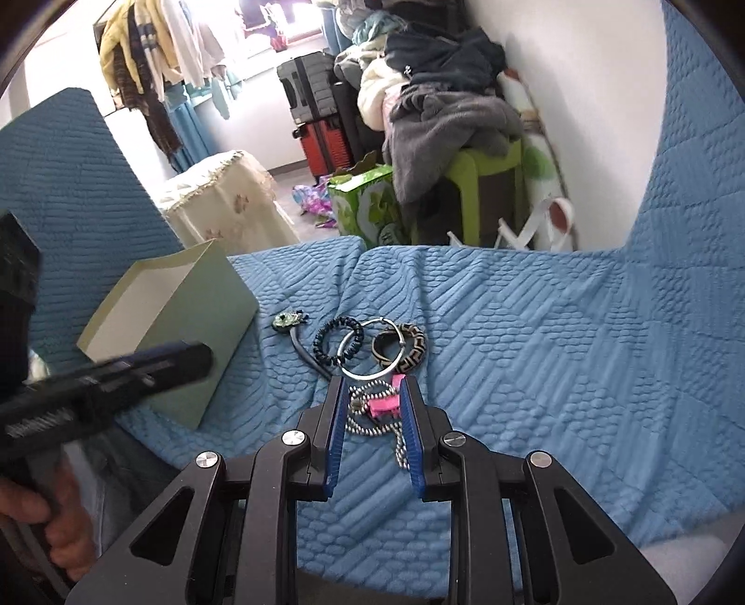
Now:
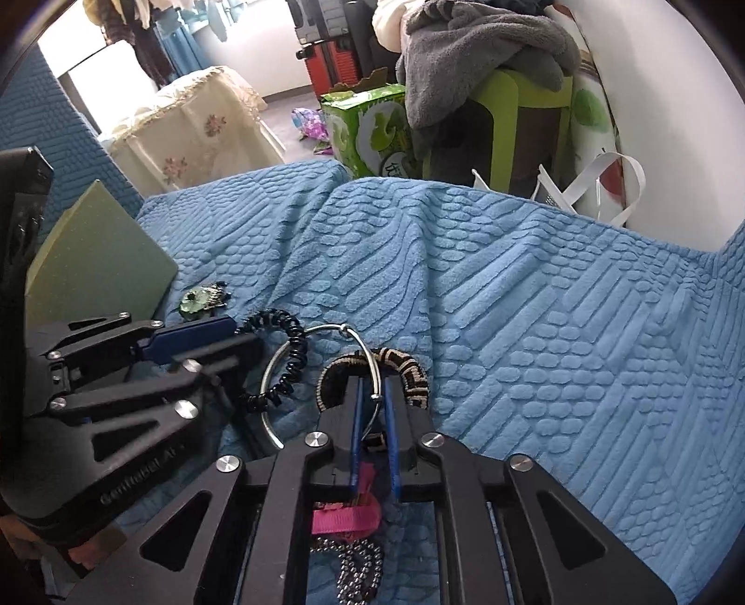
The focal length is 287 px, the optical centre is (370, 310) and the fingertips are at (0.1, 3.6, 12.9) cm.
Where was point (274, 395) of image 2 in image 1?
[347, 356]
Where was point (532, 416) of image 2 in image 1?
[485, 350]
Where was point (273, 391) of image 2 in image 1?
[346, 354]
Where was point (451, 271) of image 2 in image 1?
[433, 291]
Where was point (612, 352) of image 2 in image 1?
[531, 317]
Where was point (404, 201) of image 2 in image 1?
[404, 258]
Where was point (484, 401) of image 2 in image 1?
[457, 346]
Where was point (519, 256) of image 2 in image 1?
[470, 278]
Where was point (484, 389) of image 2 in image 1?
[456, 340]
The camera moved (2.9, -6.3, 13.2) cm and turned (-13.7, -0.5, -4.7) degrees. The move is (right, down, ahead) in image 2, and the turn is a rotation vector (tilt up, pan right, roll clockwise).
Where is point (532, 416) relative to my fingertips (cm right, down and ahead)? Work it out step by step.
In image 1: (485, 350)
Lens distortion: too large to triangulate
Estimated depth ≈ 11.2 cm
Right of the camera ≈ 7.6 cm
Down from the camera ≈ 5.0 cm
Offset = (right, down, depth) - fingertips = (7.6, 5.0, 11.2) - (0.1, 3.6, 12.9) = (7.5, 1.4, -1.7) cm
Is that point where the fingertips would close? no
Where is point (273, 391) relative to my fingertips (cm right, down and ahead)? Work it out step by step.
In image 1: (346, 354)
Lens distortion: small
Without the rotation = (346, 354) rotated by (13.7, 0.5, 4.7) degrees = (348, 283)
Shift in y = 283 - 391 = -108 px
Pixels from centre = 283 - 310 = -27 px
Depth = (focal length · move down - pixels from centre · move ahead) / shift = (287 · (-6.3) - (-27) · 13.2) / (-108) = (-1808.1 - (-356.4)) / (-108) = -1451.7 / (-108) = 13.4 cm
Right of the camera ≈ -4.9 cm
Down from the camera ≈ 4.1 cm
Offset = (right, down, depth) - fingertips = (-4.9, 4.1, 13.4) - (0.1, 3.6, 12.9) = (-5.0, 0.5, 0.5) cm
Is that point where the fingertips would close? maybe
